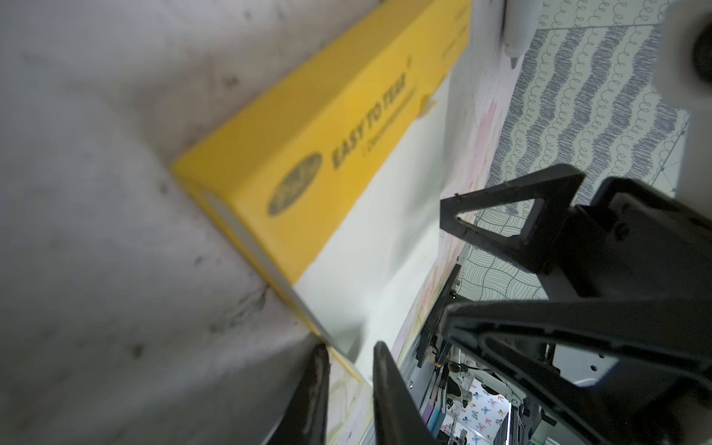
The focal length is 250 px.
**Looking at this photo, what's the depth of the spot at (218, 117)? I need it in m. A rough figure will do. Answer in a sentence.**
Seen from the camera, the spot at (218, 117) lies at a depth of 0.04 m.

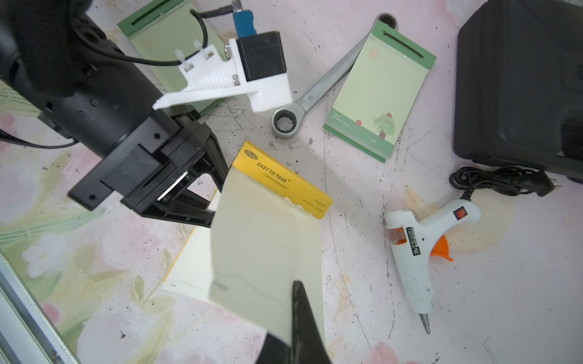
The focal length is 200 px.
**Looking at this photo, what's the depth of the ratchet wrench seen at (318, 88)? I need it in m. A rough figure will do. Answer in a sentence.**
Seen from the camera, the ratchet wrench seen at (318, 88) lies at a depth of 0.27 m.

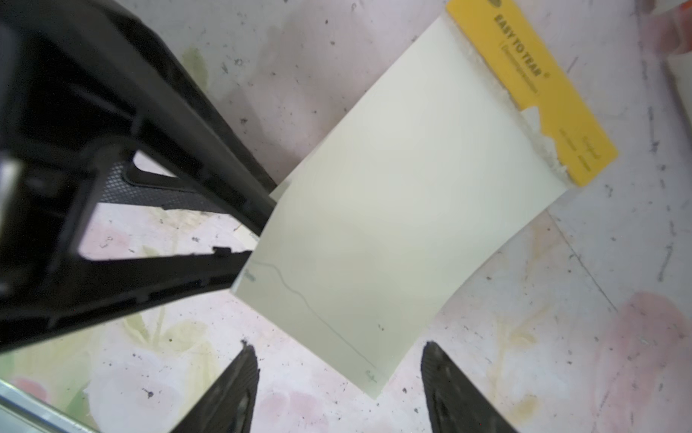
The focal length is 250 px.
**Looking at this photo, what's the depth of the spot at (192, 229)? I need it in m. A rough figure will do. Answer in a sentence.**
Seen from the camera, the spot at (192, 229) lies at a depth of 0.14 m.

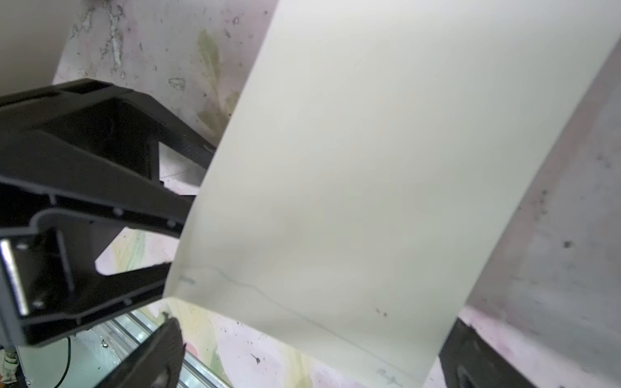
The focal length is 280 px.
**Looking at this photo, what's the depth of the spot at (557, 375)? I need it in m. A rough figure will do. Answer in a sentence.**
Seen from the camera, the spot at (557, 375) lies at a depth of 0.10 m.

